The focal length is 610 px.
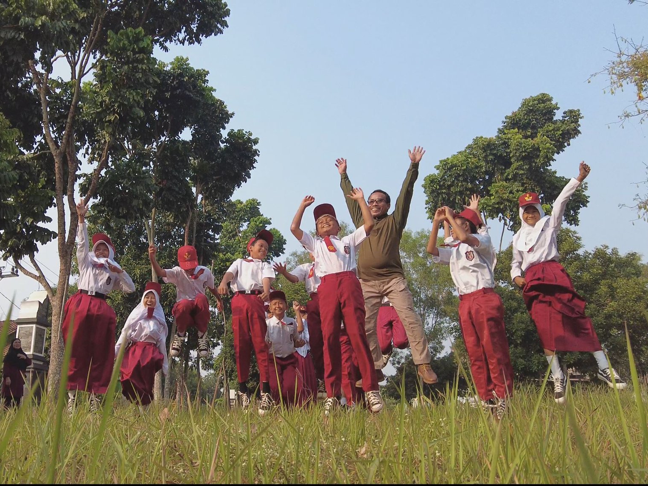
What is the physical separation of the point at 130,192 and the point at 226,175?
8.56 metres

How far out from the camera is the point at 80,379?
6775 millimetres

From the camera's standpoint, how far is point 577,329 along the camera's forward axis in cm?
593

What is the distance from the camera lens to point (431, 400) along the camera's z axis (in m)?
3.58

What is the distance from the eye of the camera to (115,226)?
53.1 ft

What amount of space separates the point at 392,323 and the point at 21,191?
10.6m

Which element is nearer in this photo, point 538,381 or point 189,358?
point 538,381

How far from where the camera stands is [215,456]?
5.75ft

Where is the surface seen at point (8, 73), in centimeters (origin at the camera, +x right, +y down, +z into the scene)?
(-705, -379, 1353)

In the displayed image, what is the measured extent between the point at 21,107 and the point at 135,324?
10.3 m

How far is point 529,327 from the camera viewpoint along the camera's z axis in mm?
23245

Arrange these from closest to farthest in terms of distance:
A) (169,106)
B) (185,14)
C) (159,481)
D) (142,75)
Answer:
1. (159,481)
2. (142,75)
3. (185,14)
4. (169,106)

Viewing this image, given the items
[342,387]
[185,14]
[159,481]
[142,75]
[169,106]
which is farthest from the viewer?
[169,106]

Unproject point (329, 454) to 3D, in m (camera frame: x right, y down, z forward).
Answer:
(0.02, 0.87, 2.49)

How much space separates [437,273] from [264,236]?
1233 inches

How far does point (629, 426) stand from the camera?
3.05 metres

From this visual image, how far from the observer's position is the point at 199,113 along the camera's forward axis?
70.8 ft

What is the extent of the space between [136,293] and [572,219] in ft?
62.2

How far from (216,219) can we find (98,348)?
17.9 m

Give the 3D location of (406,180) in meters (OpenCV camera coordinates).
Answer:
(0.91, -0.69, 6.68)

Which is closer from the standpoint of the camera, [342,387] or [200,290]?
[342,387]

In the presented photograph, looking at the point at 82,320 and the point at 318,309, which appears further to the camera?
the point at 318,309

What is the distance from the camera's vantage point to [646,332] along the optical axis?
23.9 meters
